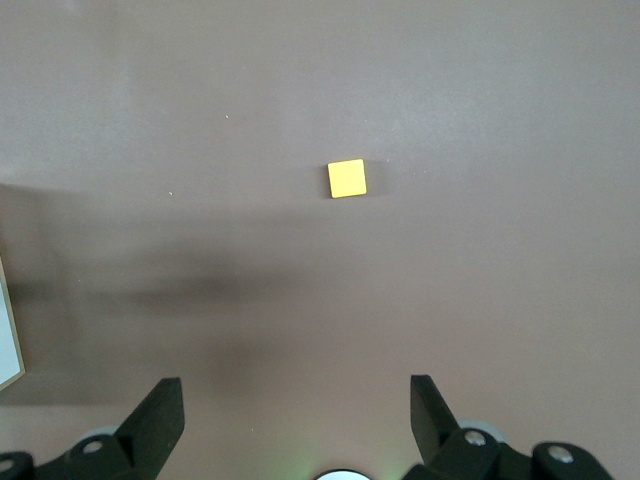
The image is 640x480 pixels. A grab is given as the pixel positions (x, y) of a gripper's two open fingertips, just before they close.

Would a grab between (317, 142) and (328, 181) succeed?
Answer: No

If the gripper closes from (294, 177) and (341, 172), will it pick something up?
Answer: No

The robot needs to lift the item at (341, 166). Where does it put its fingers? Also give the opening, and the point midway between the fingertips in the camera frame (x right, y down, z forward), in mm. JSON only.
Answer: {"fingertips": [[324, 181], [370, 175]], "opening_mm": 70, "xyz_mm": [37, -95, 582]}

